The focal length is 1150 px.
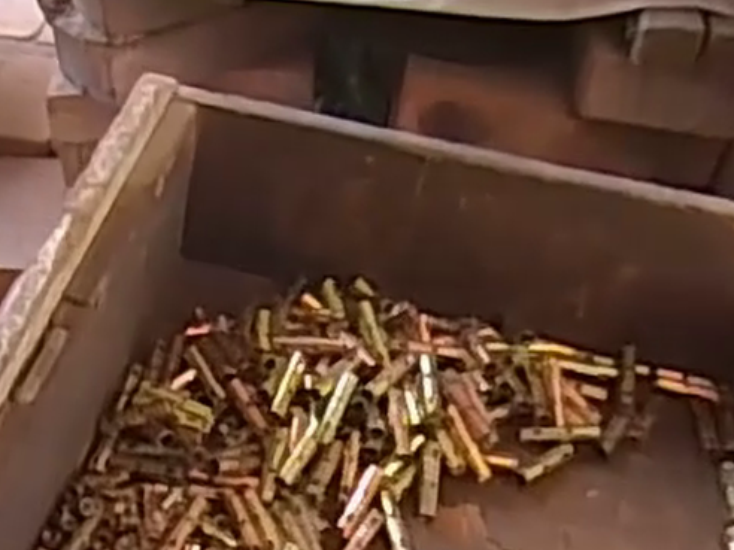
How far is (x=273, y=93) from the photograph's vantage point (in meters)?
0.97

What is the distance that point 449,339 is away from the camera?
650 millimetres

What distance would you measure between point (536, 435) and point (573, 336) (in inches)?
3.24

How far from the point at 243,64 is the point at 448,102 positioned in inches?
6.72

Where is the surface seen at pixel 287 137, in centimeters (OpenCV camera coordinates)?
(-4.5, -7.6, 64.2)

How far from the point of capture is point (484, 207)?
0.64 meters

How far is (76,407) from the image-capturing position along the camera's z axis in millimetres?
513

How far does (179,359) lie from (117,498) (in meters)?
0.11

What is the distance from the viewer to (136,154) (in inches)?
22.12

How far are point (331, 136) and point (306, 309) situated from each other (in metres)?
0.10

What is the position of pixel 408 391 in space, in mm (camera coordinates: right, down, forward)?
(18, 59, 608)

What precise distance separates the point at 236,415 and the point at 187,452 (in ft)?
0.17

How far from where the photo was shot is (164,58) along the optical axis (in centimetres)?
91.3

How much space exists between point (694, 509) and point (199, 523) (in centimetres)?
25.3

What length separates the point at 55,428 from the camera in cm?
47.4

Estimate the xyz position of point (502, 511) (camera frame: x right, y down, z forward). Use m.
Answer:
(0.062, 0.116, 0.594)

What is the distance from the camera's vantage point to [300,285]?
0.68 metres

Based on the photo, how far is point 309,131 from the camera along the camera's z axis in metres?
0.64
